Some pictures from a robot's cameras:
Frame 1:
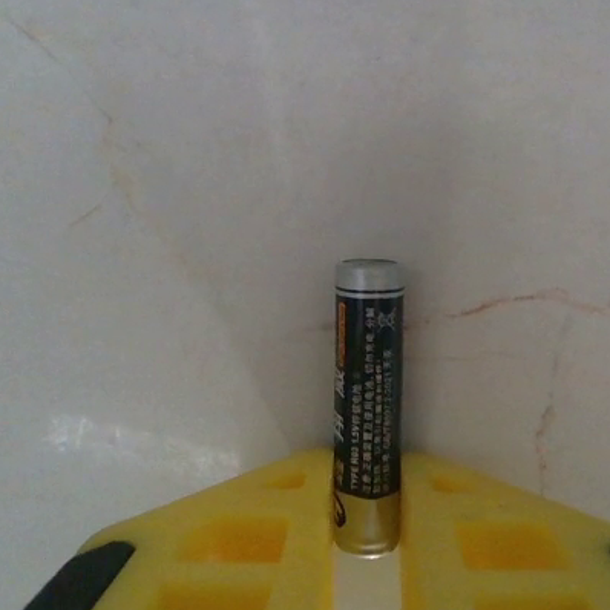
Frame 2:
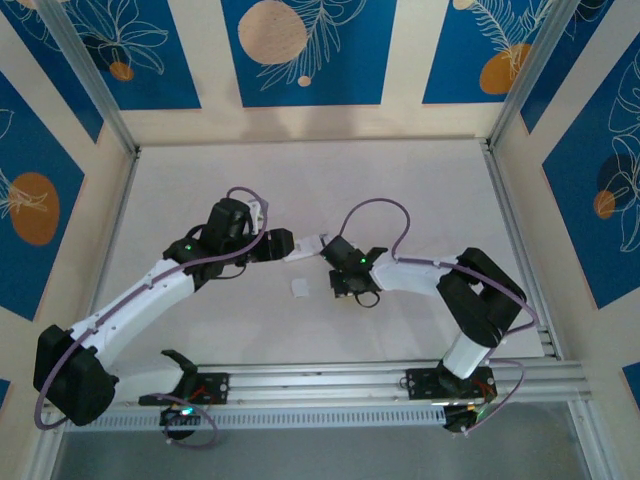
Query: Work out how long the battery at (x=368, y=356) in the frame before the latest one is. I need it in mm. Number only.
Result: 42
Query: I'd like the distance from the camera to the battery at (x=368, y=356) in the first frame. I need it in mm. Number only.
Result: 82
